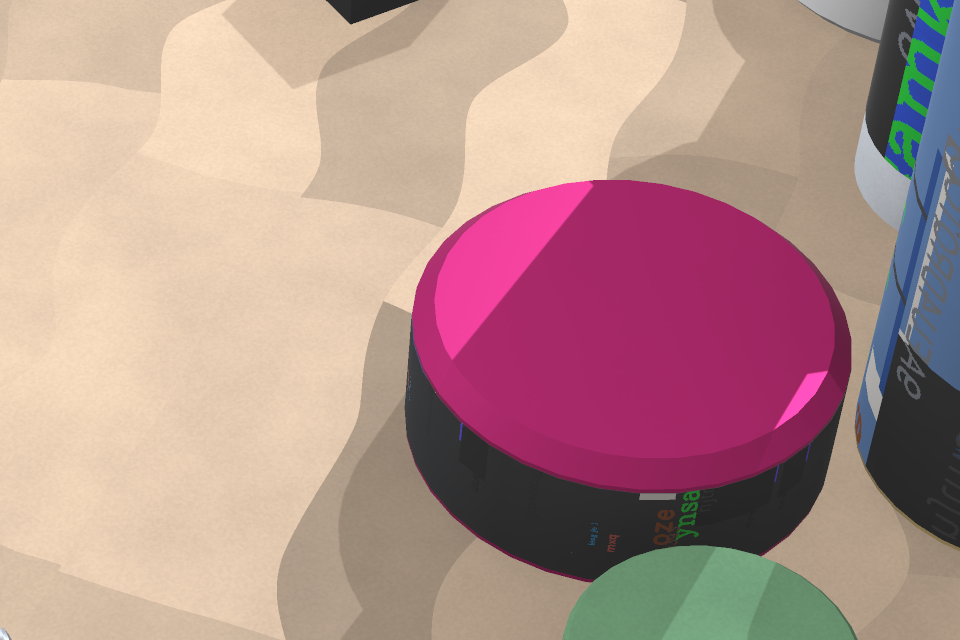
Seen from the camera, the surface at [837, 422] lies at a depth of 51.4 cm.
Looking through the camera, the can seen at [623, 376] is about 50.3 cm away.
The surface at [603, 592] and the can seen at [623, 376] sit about 4.8 cm from each other.
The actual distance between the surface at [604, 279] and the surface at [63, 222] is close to 12.5 cm.
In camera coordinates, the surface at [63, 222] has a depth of 57.5 cm.
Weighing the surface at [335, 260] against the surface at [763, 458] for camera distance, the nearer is the surface at [763, 458].
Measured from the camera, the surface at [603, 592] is 47.3 cm away.
